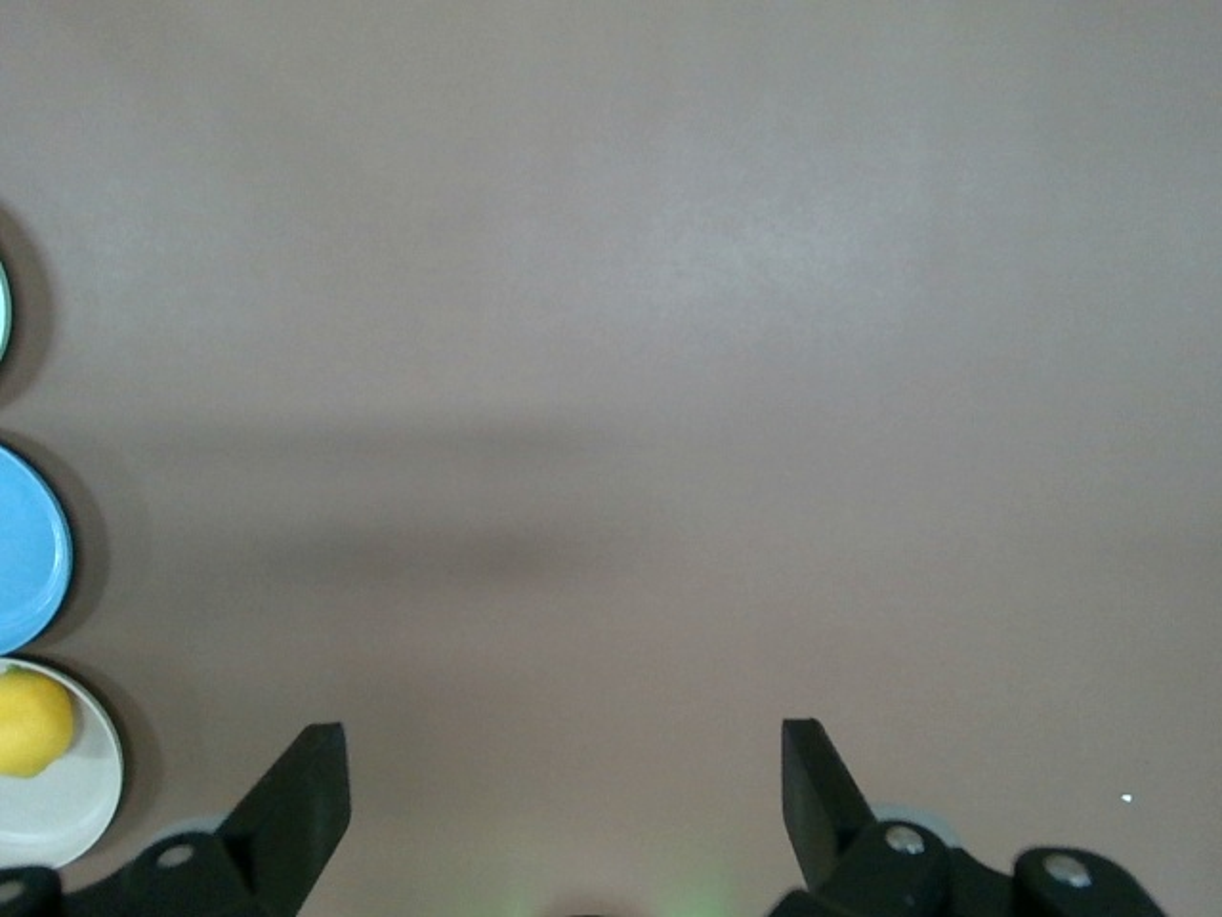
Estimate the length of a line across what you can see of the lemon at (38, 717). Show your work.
Actual size ≈ 8.0 cm
Opposite edges: (38, 673), (38, 772)
Size in pixels = 772 − 673 = 99 px
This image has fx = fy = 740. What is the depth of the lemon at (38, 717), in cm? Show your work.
Depth = focal length × actual size / size in pixels = 740 × 8.0 / 99 = 59.8 cm
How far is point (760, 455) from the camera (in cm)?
60.6
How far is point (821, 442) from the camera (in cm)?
60.3
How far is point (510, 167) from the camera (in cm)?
56.8
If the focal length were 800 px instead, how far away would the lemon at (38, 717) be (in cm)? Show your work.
Depth = focal length × actual size / size in pixels = 800 × 8.0 / 99 = 64.6 cm
